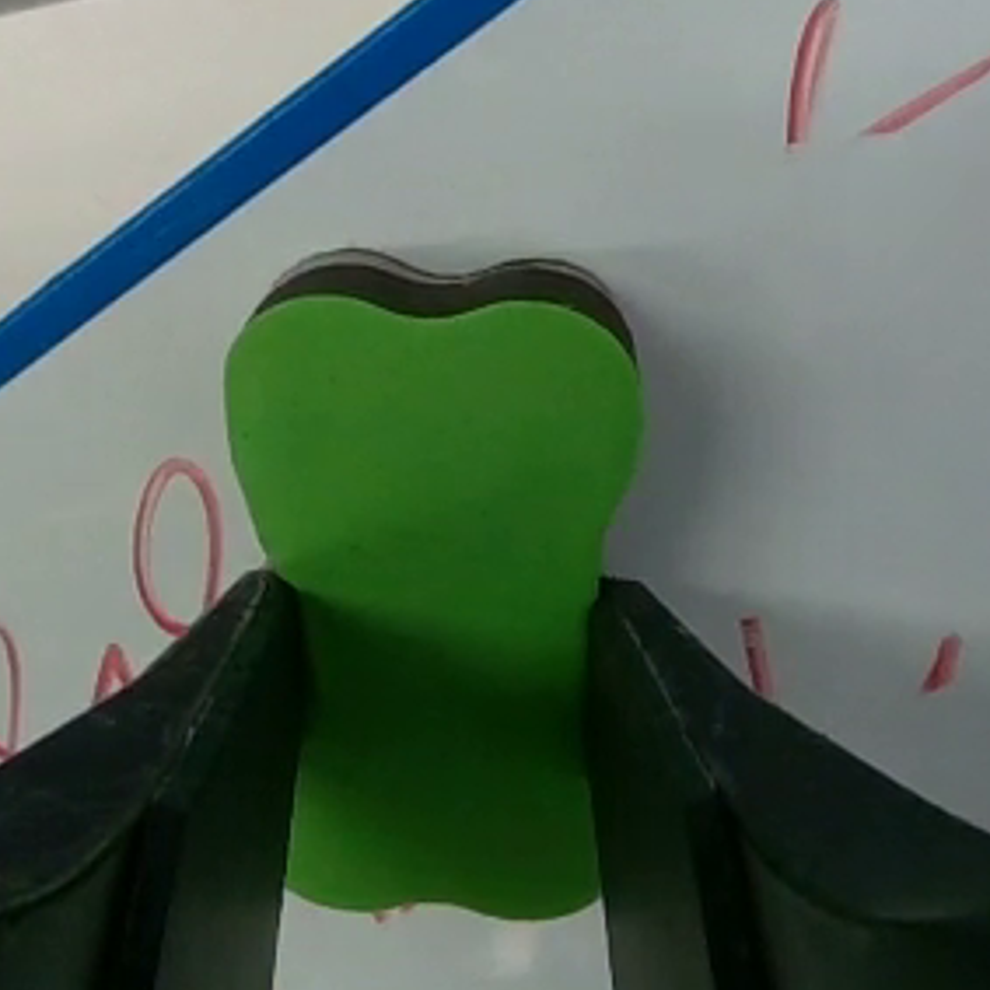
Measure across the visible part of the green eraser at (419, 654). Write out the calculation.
True span ≈ 6.8 cm
Edges: (405, 908), (440, 279)
Apparent span = √((440 - 405)² + (908 - 279)²) = 630 px
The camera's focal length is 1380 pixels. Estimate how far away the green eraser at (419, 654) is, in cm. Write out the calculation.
Distance = focal length · true span / apparent span = 1380 · 6.8 / 630 = 14.9 cm
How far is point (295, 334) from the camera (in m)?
0.128
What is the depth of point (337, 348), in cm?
12.8
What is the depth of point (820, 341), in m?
0.140
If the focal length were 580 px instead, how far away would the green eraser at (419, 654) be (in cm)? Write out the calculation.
Distance = focal length · true span / apparent span = 580 · 6.8 / 630 = 6.3 cm
